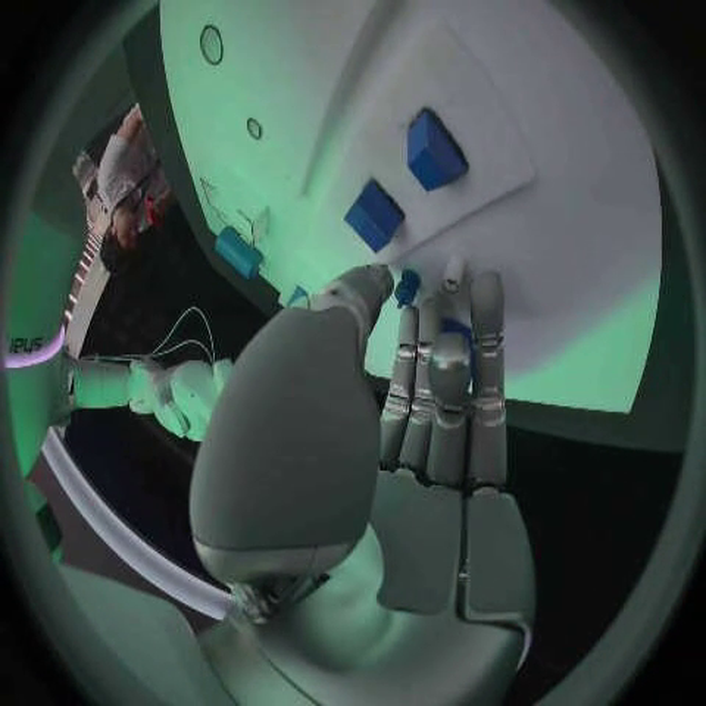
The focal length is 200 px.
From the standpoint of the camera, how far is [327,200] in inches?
4.22

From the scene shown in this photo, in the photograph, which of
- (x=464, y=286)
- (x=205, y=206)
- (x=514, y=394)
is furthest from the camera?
(x=205, y=206)

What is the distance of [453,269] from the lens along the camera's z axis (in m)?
0.09

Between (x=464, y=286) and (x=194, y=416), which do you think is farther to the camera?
(x=194, y=416)

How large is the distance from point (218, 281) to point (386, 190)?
0.62 meters

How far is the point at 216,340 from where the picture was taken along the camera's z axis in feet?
1.69

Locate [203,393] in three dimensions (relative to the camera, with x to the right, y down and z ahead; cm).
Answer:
(-23.9, 5.5, 25.6)

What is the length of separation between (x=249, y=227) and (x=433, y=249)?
0.485ft

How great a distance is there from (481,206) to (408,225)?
36 millimetres

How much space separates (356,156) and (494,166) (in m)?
0.06

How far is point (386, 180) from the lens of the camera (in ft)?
0.25

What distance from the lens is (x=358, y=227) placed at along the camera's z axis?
3.26 inches

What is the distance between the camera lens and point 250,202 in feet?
0.43

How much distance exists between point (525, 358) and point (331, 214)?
152mm

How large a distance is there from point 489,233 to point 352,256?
92 millimetres

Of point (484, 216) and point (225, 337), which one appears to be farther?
point (225, 337)

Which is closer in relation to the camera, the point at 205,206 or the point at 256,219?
the point at 256,219

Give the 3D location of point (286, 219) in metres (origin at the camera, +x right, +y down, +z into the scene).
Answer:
(-0.057, -0.087, 0.145)

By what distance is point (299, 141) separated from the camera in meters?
0.08

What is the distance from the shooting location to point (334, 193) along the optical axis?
0.10 metres

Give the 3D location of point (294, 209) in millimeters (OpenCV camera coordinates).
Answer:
(-44, -84, 130)

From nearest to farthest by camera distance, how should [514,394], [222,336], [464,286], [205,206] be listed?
[464,286] → [514,394] → [205,206] → [222,336]

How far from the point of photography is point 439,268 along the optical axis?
10.5 cm
